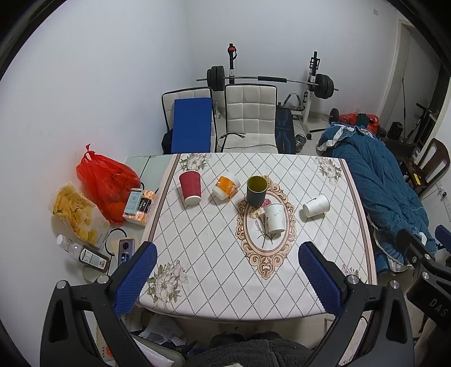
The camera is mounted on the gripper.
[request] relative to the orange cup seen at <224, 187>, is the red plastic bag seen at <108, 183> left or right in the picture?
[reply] left
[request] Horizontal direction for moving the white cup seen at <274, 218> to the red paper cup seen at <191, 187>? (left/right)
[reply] left
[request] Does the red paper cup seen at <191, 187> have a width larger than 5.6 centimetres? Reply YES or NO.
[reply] YES
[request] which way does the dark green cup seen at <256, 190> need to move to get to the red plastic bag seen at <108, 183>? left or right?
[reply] left
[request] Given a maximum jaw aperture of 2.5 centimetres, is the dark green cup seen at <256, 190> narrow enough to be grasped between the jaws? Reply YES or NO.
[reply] NO
